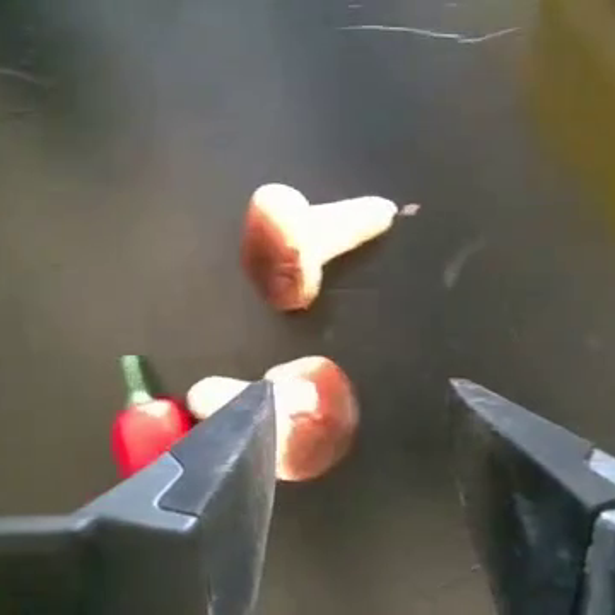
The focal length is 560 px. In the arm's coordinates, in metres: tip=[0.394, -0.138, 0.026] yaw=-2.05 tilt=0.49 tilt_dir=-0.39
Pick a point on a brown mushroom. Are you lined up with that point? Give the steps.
Brown mushroom: at (299, 415)
Spot straight below the gripper: (368, 399)
Error right in the image ≈ -0.017 m
Error up in the image ≈ -0.003 m
Image right, in the arm's axes = (cos(yaw), sin(yaw)) = (cos(-2.05), sin(-2.05)) = (-0.461, -0.887)
Image up, in the arm's axes = (-sin(yaw), cos(yaw)) = (0.887, -0.461)
Move = error right × image right + error up × image up = -0.017 × (-0.461, -0.887) + (-0.003) × (0.887, -0.461) = (0.005, 0.016) m
New position = tip + move = (0.394, -0.138) + (0.005, 0.016) = (0.399, -0.122) m
Length of the move = √(0.005² + 0.016²) = 0.017 m
Lined up (within 0.02 m)? 0.017 < 0.02, so yes
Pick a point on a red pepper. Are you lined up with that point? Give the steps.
Red pepper: at (146, 426)
Spot straight below the gripper: (368, 399)
Error right in the image ≈ -0.053 m
Error up in the image ≈ -0.006 m
Image right, in the arm's axes = (cos(yaw), sin(yaw)) = (cos(-2.05), sin(-2.05)) = (-0.461, -0.887)
Image up, in the arm's axes = (-sin(yaw), cos(yaw)) = (0.887, -0.461)
Move = error right × image right + error up × image up = -0.053 × (-0.461, -0.887) + (-0.006) × (0.887, -0.461) = (0.019, 0.050) m
New position = tip + move = (0.394, -0.138) + (0.019, 0.050) = (0.413, -0.088) m
Length of the move = √(0.019² + 0.050²) = 0.053 m
Lined up (within 0.02 m)? 0.053 ≥ 0.02, so no
